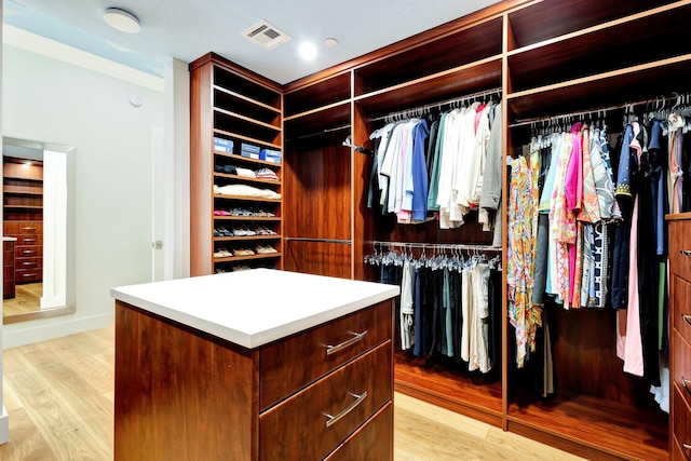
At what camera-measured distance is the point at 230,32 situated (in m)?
2.16

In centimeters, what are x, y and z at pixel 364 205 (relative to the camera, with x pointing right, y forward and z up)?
(15, 256, 19)

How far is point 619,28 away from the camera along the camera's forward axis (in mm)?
1601

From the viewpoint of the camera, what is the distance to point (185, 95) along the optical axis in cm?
256

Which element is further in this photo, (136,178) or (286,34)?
(136,178)

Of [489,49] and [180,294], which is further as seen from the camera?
[489,49]

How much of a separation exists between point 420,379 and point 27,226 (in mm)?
3712

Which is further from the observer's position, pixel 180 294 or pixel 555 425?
pixel 555 425

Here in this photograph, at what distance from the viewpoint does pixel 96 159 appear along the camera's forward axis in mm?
3383

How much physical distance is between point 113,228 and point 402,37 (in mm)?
3385

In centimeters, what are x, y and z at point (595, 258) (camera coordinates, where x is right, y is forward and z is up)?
(125, 166, -14)

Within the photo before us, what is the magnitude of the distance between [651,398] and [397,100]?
7.81 feet

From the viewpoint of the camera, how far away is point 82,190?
3.30 metres

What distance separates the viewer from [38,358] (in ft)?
8.79

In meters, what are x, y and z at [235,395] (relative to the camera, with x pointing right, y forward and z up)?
(-0.24, 0.73, -0.36)

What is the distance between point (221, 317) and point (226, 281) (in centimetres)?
54

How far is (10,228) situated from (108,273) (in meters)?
0.87

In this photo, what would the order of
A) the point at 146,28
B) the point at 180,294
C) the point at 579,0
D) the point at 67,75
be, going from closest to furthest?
the point at 180,294 → the point at 579,0 → the point at 146,28 → the point at 67,75

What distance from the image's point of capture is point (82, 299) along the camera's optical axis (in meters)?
3.33

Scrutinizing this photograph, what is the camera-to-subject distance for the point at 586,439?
5.25 feet

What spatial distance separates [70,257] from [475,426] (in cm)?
376

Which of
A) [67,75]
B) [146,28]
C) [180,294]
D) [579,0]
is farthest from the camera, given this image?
[67,75]

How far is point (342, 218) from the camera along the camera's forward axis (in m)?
2.98
